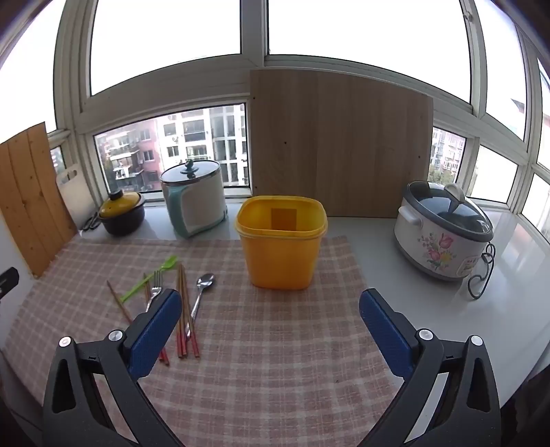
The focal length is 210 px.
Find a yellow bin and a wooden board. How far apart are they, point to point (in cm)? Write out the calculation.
Yellow bin: pixel (289, 264), depth ≈ 33.7 cm
Wooden board: pixel (356, 135), depth ≈ 49.4 cm
Gap in the image plane ≈ 36.4 cm
Depth gap = 49.4 - 33.7 = 15.7 cm
Straight-line distance = √(gap in the image plane² + depth gap²) = √(36.4² + 15.7²) = 39.6 cm
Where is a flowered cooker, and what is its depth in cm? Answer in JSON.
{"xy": [442, 230], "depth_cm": 31.1}
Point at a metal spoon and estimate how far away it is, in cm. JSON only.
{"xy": [205, 281], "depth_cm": 39.8}
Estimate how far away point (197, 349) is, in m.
0.278
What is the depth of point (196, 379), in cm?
23.7
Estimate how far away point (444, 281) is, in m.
0.365
